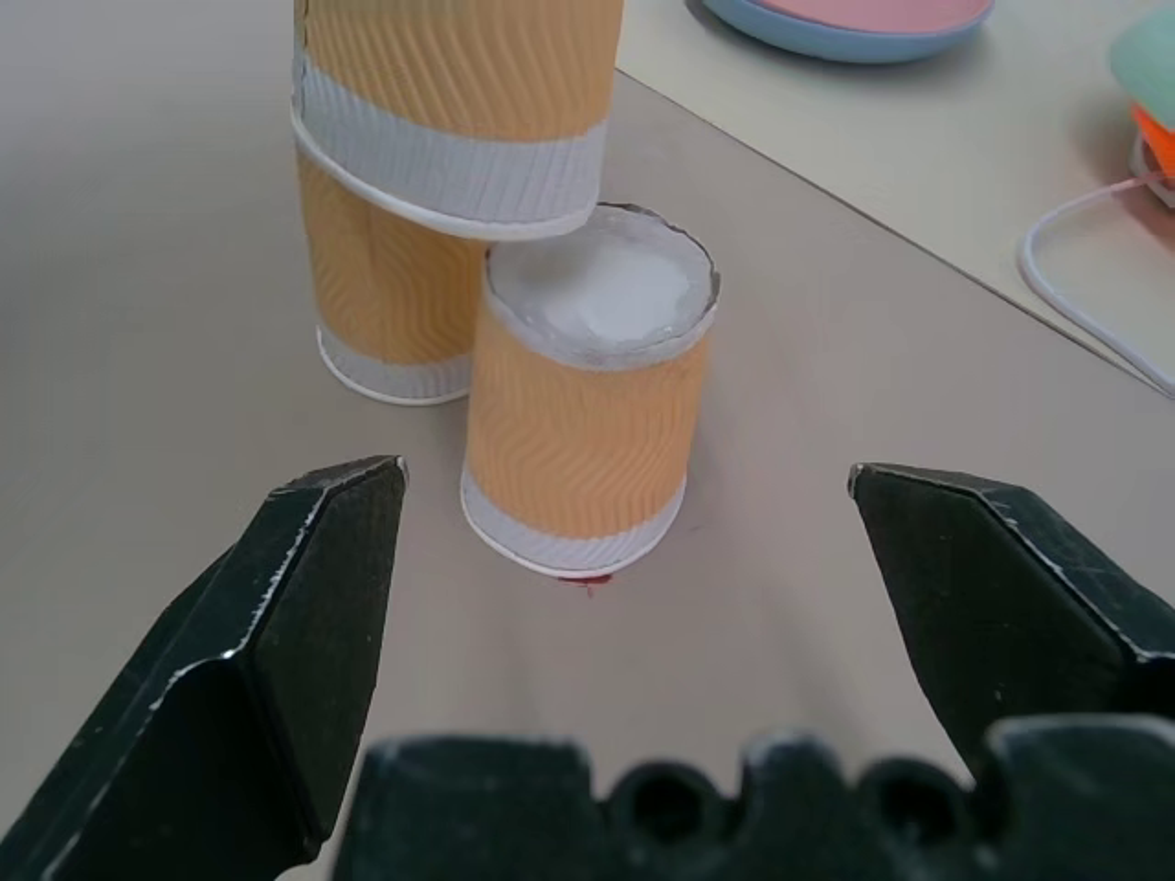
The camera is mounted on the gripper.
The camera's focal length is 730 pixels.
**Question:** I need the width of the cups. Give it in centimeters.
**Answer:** 6.1 centimetres

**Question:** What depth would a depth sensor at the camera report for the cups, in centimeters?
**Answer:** 17.4 centimetres

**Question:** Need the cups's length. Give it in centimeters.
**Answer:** 10.6 centimetres

